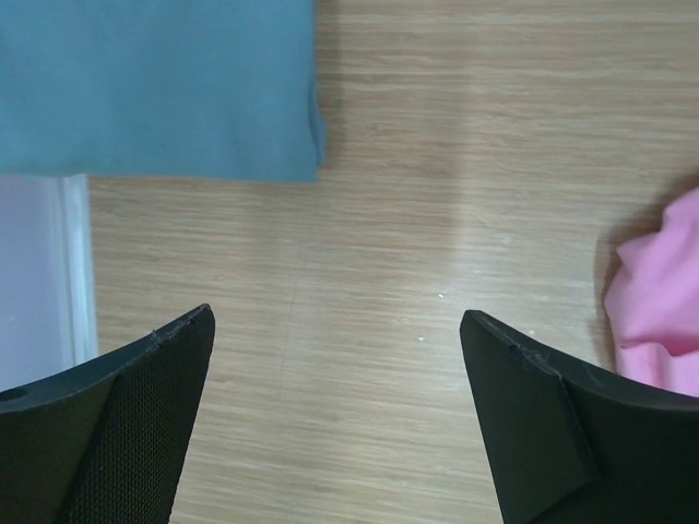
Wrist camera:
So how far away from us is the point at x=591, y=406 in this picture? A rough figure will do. 73 millimetres
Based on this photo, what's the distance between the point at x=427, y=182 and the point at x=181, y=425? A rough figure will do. 240 millimetres
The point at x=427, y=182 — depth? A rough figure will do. 309 millimetres
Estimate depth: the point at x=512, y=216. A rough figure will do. 304 millimetres
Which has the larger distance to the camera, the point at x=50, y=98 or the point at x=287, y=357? the point at x=287, y=357
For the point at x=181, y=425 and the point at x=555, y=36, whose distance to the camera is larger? the point at x=555, y=36
